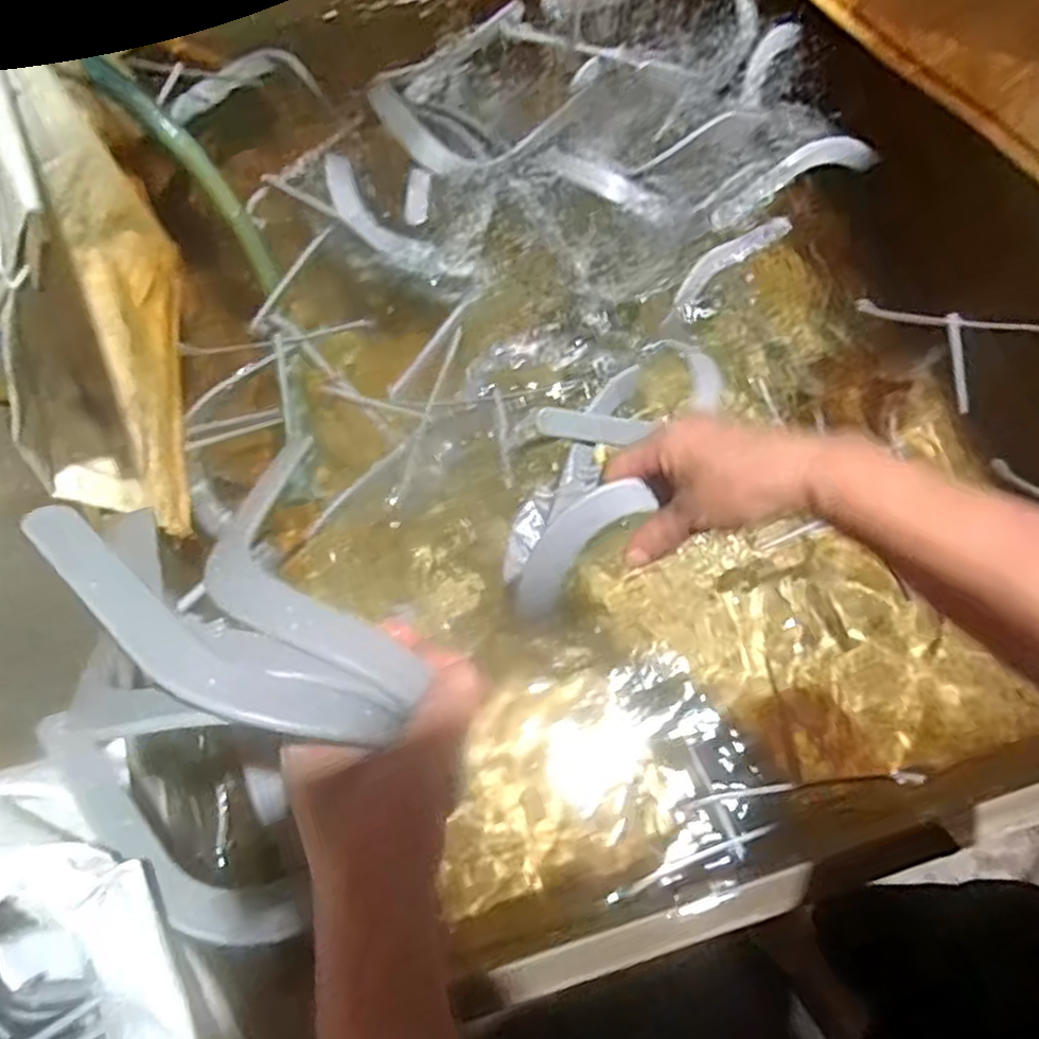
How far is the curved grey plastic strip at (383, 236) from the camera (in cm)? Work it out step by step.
Edge pixels: (327, 155), (468, 275)
Real size ≈ 17.6 cm
Size in the image = √((468 - 327)² + (275 - 155)²) = 185 px
Focal length ≈ 750 px
Depth = focal length × real size / size in the image = 750 × 17.6 / 185 = 71.4 cm
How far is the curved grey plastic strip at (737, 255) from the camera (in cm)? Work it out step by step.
Edge pixels: (673, 303), (787, 217)
Real size ≈ 13.5 cm
Size in the image = √((787 - 673)² + (303 - 217)²) = 143 px
Depth = focal length × real size / size in the image = 750 × 13.5 / 143 = 70.8 cm
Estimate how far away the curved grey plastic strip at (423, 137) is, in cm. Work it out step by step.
Edge pixels: (368, 90), (468, 169)
Real size ≈ 12.3 cm
Size in the image = √((468 - 368)² + (169 - 90)²) = 127 px
Depth = focal length × real size / size in the image = 750 × 12.3 / 127 = 72.6 cm
